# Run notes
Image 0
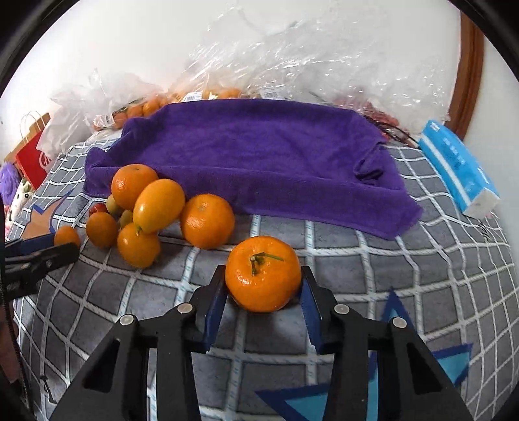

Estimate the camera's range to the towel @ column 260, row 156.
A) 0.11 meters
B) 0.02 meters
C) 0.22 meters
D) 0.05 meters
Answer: C
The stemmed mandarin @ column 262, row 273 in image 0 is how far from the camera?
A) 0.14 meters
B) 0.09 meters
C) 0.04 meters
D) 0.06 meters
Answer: B
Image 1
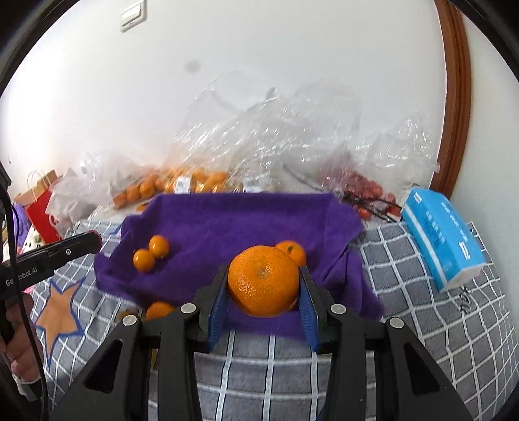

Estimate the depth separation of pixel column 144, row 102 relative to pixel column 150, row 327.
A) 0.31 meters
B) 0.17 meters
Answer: A
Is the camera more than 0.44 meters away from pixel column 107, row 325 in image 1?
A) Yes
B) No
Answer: B
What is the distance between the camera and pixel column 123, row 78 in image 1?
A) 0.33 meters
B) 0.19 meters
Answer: A
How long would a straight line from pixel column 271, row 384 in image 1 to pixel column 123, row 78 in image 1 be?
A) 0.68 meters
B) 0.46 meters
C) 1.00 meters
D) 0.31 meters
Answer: A
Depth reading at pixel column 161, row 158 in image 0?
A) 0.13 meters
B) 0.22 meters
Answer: B
